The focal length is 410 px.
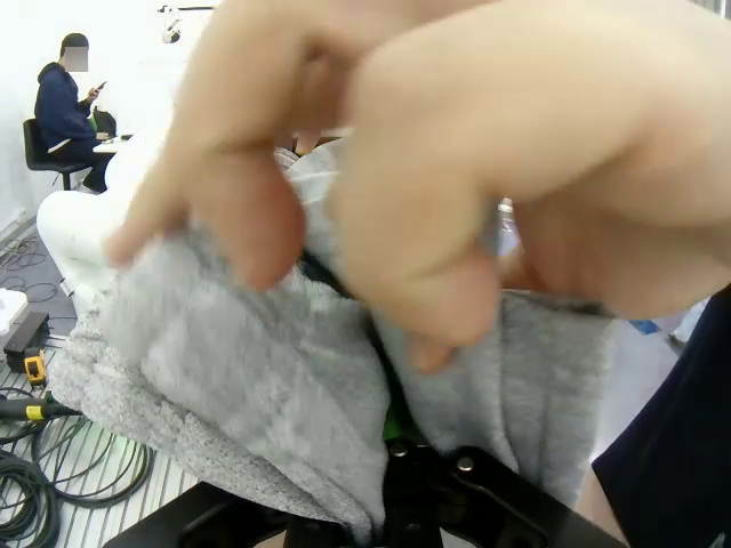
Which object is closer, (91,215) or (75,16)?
(91,215)

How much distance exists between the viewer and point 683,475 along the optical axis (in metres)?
0.39

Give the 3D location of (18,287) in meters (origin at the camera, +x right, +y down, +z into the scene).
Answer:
(-2.125, 0.021, 1.901)

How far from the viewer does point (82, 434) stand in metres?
0.59

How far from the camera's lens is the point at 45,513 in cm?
43.2

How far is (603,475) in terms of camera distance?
561 millimetres

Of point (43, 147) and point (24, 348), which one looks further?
point (43, 147)

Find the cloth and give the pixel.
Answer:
[251,378]

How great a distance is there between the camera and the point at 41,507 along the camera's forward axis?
0.44m

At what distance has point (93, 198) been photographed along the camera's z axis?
56.0 centimetres

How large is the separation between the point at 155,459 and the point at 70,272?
0.35m

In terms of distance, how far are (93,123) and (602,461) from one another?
3.22 m

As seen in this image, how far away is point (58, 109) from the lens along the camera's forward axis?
189.1 centimetres

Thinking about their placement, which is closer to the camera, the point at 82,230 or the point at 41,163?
the point at 82,230

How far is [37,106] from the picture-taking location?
5.947 feet

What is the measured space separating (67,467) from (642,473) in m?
0.92

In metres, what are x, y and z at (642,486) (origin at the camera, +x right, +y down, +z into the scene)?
(0.404, 0.298, 0.460)

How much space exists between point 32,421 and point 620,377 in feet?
9.17
